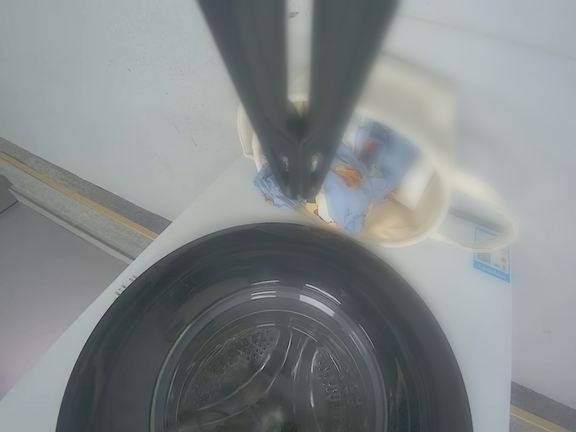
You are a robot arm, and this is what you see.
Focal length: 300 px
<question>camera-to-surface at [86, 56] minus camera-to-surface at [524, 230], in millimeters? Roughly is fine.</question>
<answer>242</answer>
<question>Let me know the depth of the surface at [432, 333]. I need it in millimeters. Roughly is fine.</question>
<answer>410</answer>
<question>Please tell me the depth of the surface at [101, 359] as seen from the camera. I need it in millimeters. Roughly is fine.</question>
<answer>363</answer>
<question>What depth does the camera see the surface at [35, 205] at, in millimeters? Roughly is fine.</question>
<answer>1840</answer>
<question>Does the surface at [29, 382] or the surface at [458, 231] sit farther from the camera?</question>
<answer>surface at [458, 231]</answer>
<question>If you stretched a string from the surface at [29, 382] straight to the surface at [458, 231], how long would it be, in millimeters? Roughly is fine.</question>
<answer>750</answer>
